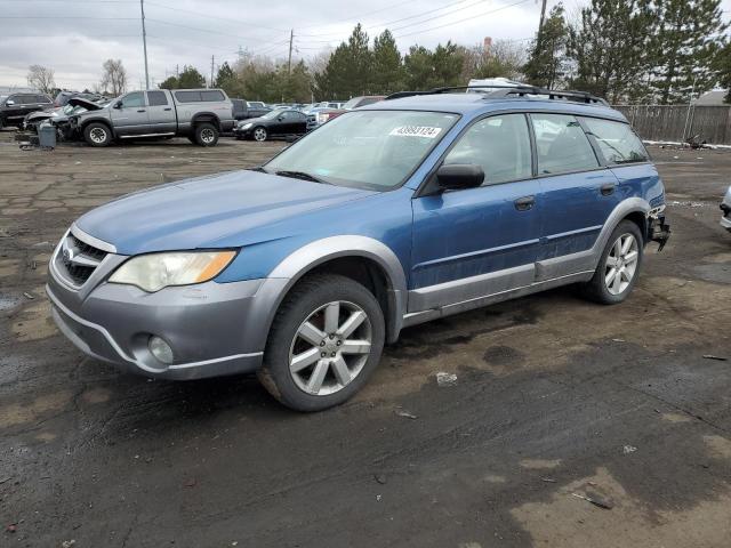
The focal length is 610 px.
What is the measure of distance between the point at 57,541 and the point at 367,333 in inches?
69.7

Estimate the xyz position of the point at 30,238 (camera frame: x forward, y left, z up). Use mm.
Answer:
(7262, 4013, 431)

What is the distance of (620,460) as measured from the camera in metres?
2.96

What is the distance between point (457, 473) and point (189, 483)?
1.22m

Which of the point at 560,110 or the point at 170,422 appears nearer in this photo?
the point at 170,422

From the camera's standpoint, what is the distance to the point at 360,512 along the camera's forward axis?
256 centimetres

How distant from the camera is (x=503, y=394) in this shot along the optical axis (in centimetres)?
360

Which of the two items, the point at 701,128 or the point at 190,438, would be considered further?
the point at 701,128

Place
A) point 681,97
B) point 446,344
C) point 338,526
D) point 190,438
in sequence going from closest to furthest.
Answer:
point 338,526 → point 190,438 → point 446,344 → point 681,97

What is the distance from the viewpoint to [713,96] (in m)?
42.5

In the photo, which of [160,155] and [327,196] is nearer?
[327,196]

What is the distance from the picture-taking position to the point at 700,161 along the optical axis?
20031 millimetres

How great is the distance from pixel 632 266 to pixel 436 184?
2.57 meters

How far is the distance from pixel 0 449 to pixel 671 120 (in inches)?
1288

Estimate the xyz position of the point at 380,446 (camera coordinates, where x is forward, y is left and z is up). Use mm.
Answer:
(3033, -77, -865)

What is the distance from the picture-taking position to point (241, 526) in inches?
96.7

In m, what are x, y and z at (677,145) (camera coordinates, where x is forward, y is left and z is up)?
(28.73, -14.80, 6.09)

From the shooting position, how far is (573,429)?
322 centimetres

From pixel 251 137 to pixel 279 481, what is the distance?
79.7 ft

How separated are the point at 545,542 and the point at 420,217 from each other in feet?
6.04

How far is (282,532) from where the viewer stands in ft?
7.98

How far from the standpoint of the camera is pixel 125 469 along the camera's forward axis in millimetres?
2807

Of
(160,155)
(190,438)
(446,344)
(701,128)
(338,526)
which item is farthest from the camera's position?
(701,128)
